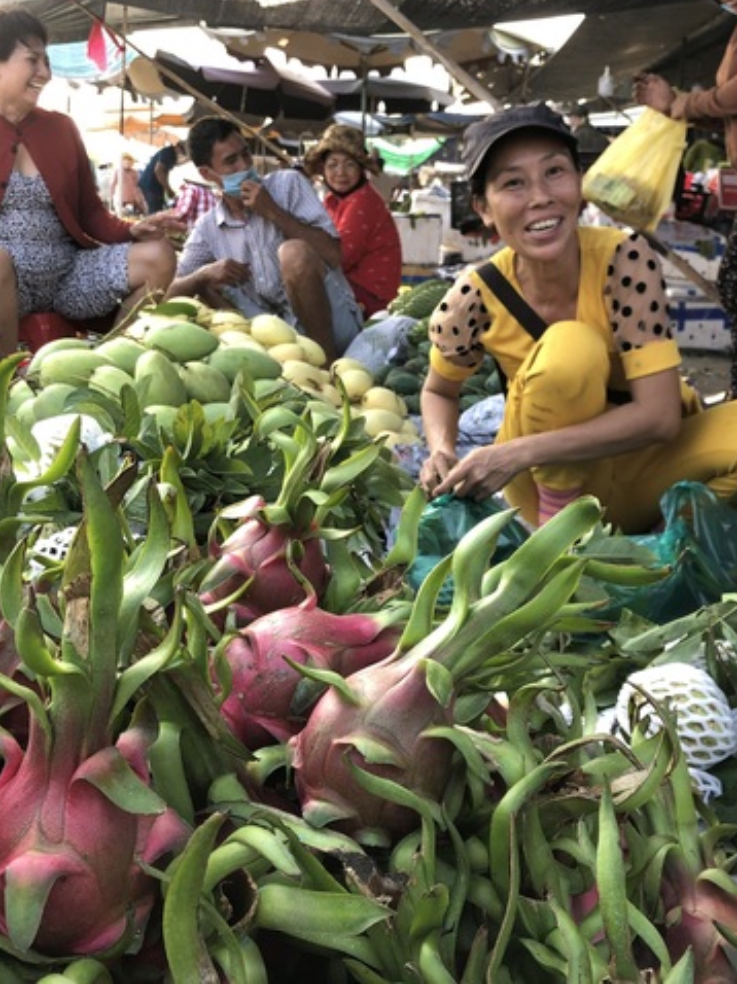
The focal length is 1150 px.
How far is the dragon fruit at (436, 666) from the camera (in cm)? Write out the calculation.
Edge pixels: (583, 497), (362, 832)
Actual span ≈ 27.7 cm
Span in pixels = √((583 - 362)² + (832 - 497)²) = 401 px
Depth = focal length × actual span / span in pixels = 1150 × 27.7 / 401 = 79.4 cm
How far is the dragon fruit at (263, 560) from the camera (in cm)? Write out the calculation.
Edge pixels: (265, 501), (203, 602)
Actual span ≈ 10.9 cm
Span in pixels = √((265 - 203)² + (602 - 501)²) = 119 px
Depth = focal length × actual span / span in pixels = 1150 × 10.9 / 119 = 105.3 cm
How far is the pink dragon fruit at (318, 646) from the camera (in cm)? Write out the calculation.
Edge pixels: (240, 740), (391, 614)
Actual span ≈ 15.1 cm
Span in pixels = √((391 - 240)² + (740 - 614)²) = 197 px
Depth = focal length × actual span / span in pixels = 1150 × 15.1 / 197 = 88.1 cm
